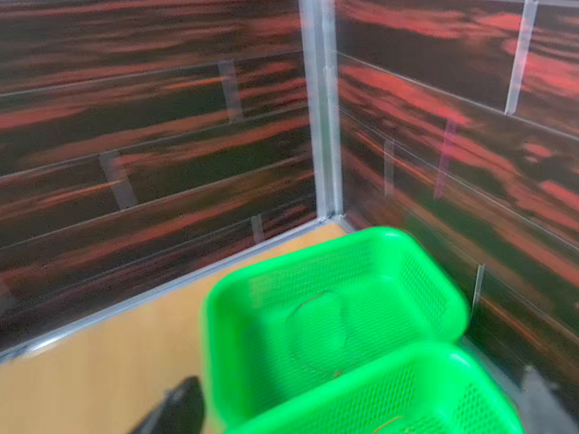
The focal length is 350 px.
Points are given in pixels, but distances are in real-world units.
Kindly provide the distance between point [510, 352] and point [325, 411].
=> 30.4 centimetres
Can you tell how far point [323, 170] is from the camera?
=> 87.5 centimetres
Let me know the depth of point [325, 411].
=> 43.6 centimetres
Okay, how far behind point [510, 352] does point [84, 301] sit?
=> 30.8 centimetres
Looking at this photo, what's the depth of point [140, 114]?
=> 68.2 centimetres
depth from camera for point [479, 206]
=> 46.8 centimetres
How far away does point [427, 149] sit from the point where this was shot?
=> 53.3 centimetres
